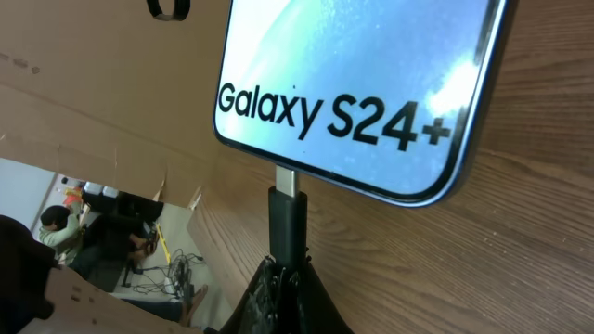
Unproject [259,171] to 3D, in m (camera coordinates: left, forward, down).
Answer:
(0.079, 0.685, 0.013)

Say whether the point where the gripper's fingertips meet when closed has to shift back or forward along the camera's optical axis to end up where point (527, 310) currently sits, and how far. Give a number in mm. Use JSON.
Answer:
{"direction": "forward", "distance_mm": 177}

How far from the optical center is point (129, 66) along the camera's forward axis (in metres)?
0.691

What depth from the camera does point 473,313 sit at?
30.0 cm

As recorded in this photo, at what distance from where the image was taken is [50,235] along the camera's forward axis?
9.743 feet

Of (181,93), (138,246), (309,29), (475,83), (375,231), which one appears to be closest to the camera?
(475,83)

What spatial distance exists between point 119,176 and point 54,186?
348.5cm

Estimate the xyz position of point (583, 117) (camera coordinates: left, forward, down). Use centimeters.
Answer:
(-27.8, 28.7, -4.6)

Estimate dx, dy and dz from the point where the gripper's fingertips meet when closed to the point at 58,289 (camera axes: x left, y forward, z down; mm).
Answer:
(181, 134, 60)

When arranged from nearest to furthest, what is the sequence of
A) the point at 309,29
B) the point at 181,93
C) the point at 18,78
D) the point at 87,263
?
the point at 309,29, the point at 18,78, the point at 181,93, the point at 87,263

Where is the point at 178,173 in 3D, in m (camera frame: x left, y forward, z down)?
(0.317, 0.824, 0.023)

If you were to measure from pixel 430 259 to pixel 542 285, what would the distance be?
103mm

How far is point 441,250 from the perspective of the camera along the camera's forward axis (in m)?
0.343

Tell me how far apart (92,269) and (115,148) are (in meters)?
2.981

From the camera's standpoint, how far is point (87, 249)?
3.077 m

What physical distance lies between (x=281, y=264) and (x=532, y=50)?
16.01 inches

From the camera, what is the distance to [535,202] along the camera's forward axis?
292mm

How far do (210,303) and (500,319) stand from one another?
2.249m

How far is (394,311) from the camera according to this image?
0.359 m

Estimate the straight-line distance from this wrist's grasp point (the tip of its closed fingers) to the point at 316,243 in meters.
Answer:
0.404

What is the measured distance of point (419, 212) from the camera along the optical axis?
1.235 ft

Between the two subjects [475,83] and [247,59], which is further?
[247,59]

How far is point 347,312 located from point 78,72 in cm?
71.4

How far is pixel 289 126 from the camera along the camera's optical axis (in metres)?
0.074

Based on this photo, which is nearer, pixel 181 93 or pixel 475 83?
pixel 475 83

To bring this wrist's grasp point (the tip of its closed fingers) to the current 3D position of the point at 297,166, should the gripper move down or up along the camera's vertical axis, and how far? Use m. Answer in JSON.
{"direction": "up", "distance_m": 0.035}

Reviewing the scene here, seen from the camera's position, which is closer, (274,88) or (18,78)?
(274,88)
